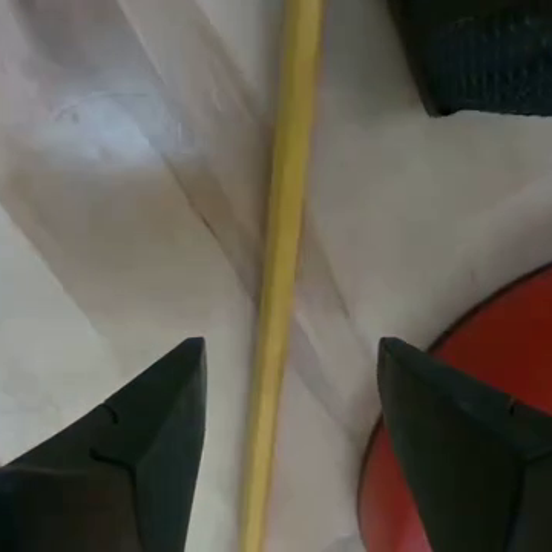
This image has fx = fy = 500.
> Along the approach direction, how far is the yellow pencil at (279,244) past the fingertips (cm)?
Something like 1.7 cm.
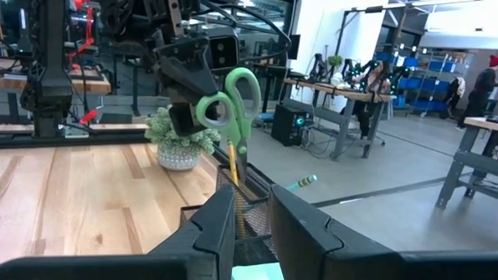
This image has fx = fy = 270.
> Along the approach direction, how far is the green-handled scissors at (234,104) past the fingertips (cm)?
Something like 18.8 cm.
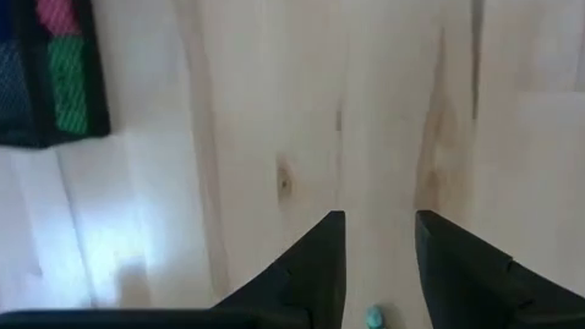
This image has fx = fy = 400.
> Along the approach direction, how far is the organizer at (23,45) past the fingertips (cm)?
Something like 9.9 cm.
